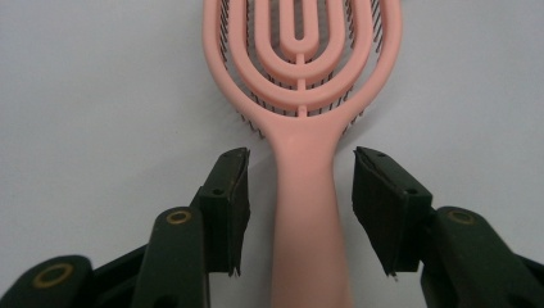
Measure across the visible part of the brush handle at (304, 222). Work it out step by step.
Real size ≈ 2.1 cm
Edges: (276, 222), (339, 222)
Size in pixels = 339 - 276 = 63 px
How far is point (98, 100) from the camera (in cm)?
12.8
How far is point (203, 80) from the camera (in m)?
0.134
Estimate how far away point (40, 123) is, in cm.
12.4
